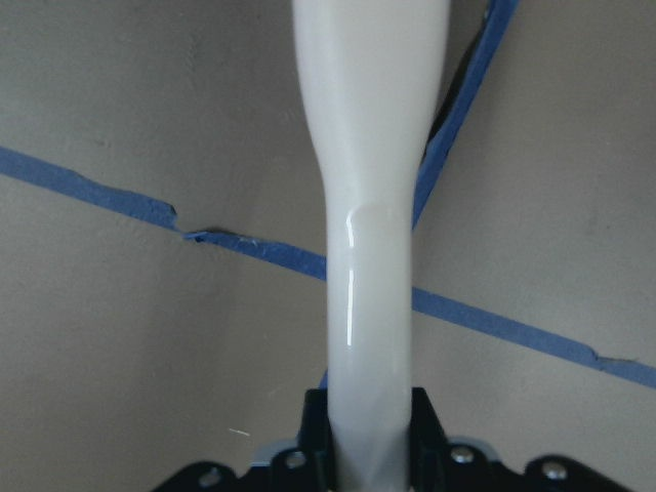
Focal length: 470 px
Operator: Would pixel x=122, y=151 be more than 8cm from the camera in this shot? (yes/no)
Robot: yes
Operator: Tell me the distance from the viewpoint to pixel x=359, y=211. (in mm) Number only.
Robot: 124
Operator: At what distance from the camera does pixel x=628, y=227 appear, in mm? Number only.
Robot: 192
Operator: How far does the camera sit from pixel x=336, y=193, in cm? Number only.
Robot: 12.7
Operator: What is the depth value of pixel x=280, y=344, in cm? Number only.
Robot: 20.4
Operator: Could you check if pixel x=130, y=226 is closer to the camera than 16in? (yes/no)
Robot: yes
